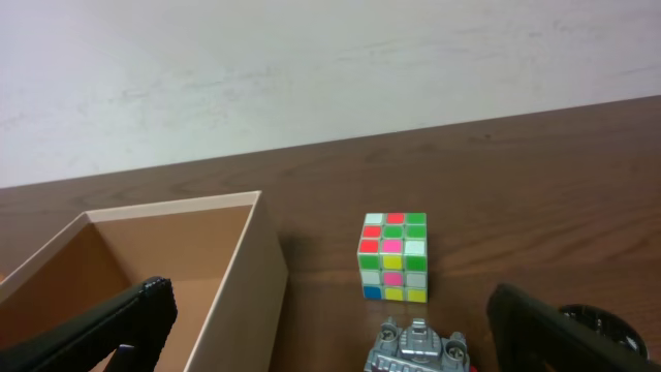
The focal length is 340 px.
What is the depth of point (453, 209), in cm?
38.5
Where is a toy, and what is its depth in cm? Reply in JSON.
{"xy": [409, 350], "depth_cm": 19.1}
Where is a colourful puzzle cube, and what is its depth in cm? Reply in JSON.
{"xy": [394, 238], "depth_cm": 28.0}
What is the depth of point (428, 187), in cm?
43.2
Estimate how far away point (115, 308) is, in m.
0.074
